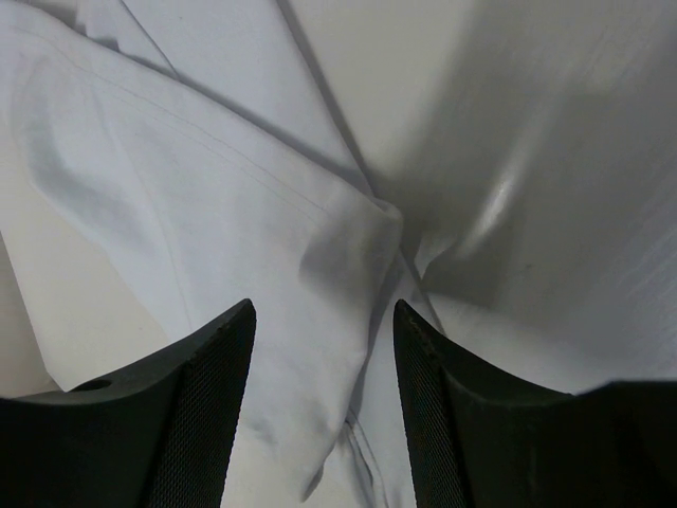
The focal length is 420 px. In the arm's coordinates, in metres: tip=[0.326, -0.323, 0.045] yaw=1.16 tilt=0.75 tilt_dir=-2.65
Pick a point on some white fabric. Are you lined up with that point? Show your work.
White fabric: at (209, 216)
Spot straight below the gripper: (352, 283)
Offset right in the picture ≈ -0.083 m
Offset up in the picture ≈ 0.010 m
Picture right, in the arm's axes = (cos(yaw), sin(yaw)) = (cos(1.16), sin(1.16)) = (0.399, 0.917)
Picture up, in the arm's axes = (-sin(yaw), cos(yaw)) = (-0.917, 0.399)
Move = offset right · picture right + offset up · picture up = -0.083 · (0.399, 0.917) + 0.010 · (-0.917, 0.399) = (-0.042, -0.072) m
Goal = tip + move = (0.326, -0.323) + (-0.042, -0.072) = (0.284, -0.395) m
Length of the move = √((-0.042)² + (-0.072)²) = 0.083 m
Lined up (within 0.02 m)? 0.083 ≥ 0.02, so no
